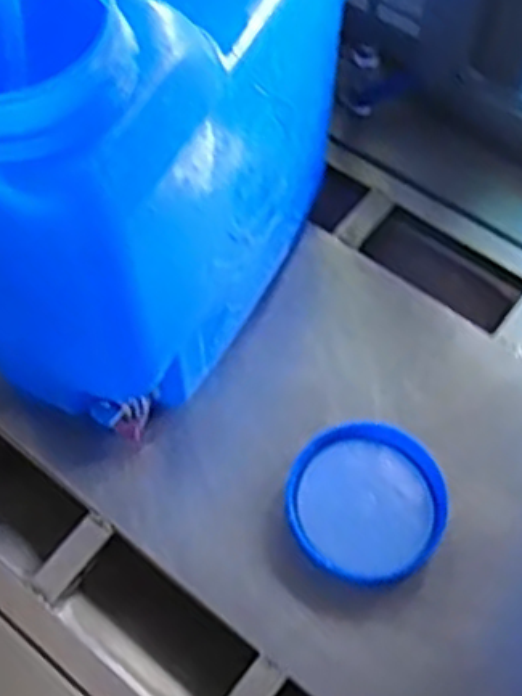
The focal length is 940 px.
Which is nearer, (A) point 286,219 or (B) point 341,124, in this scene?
(A) point 286,219

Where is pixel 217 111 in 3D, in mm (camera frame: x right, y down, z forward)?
(-25, -137, 535)

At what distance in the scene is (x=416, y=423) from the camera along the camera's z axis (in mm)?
793

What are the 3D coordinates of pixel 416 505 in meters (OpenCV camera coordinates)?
(0.117, 0.118, 0.736)

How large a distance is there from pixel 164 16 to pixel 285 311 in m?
0.377

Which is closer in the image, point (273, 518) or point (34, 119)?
point (34, 119)

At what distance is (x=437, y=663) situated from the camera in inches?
27.74

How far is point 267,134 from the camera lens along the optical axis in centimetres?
61.8

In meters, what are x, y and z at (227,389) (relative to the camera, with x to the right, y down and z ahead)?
(-0.029, 0.035, 0.813)

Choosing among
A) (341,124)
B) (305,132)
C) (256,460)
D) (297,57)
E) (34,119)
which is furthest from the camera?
(341,124)

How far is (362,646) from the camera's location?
71.1 centimetres

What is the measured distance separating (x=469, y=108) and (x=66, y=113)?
21.65 inches

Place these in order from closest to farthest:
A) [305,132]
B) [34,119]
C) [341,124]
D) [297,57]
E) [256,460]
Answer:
[34,119]
[297,57]
[305,132]
[256,460]
[341,124]

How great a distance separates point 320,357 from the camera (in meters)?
0.823

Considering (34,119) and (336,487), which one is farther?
(336,487)

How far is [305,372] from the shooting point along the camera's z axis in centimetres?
81.7

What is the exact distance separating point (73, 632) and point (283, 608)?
0.527 feet

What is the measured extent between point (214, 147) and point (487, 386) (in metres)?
0.366

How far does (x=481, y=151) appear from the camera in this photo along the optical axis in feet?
3.030

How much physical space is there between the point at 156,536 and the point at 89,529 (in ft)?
0.173

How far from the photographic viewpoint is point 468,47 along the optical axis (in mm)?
858

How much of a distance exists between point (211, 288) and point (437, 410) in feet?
0.836

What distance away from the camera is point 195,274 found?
600 mm
